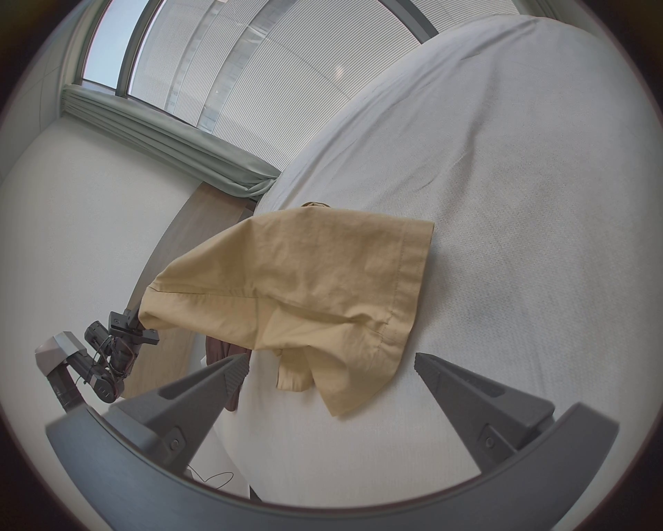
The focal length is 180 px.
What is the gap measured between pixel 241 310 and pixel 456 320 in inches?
9.61

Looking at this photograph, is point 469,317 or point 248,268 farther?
point 248,268

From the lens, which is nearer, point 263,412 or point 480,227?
point 480,227

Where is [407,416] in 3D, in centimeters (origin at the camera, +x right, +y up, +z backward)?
(5.8, -11.4, -10.4)

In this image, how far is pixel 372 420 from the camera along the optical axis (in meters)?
0.12

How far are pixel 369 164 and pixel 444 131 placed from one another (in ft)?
0.45

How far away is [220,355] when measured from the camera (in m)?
0.41

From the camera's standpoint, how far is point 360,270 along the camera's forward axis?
5.84 inches

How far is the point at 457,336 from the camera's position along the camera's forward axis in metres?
0.10

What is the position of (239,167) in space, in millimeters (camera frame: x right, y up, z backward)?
(-635, 686, -1066)

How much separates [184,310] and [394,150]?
1.323 ft

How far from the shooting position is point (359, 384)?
0.13 meters

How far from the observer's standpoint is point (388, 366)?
0.13 metres

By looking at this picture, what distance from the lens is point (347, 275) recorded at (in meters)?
0.15

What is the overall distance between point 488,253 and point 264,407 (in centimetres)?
36.6

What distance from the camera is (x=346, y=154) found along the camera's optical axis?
388 millimetres

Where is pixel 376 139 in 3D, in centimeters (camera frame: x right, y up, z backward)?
(9.1, 25.3, -30.6)

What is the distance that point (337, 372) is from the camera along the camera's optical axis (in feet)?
0.47

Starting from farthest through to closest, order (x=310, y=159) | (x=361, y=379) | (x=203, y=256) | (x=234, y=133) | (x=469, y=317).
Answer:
(x=234, y=133) > (x=310, y=159) > (x=203, y=256) > (x=361, y=379) > (x=469, y=317)

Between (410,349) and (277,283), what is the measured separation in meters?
0.14

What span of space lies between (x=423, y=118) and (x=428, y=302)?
29.5 centimetres

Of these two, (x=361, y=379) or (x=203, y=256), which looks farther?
(x=203, y=256)

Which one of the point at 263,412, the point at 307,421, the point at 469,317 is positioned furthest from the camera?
the point at 263,412
